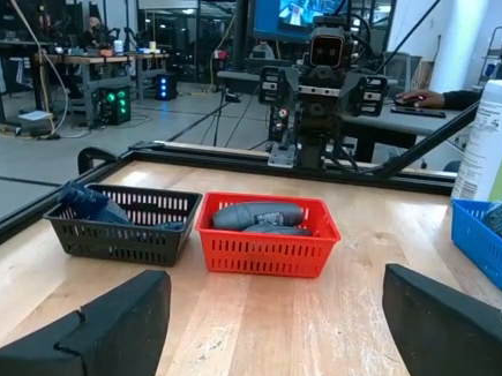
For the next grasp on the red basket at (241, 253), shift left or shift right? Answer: left
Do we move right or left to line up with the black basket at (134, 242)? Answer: left
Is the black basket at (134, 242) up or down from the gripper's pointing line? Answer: down
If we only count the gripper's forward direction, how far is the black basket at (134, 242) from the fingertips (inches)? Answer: approximately 10.8 inches
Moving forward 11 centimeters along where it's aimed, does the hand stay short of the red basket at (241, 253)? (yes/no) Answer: yes
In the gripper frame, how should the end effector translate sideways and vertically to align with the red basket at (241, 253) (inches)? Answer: left 0.4 inches, down 4.9 inches
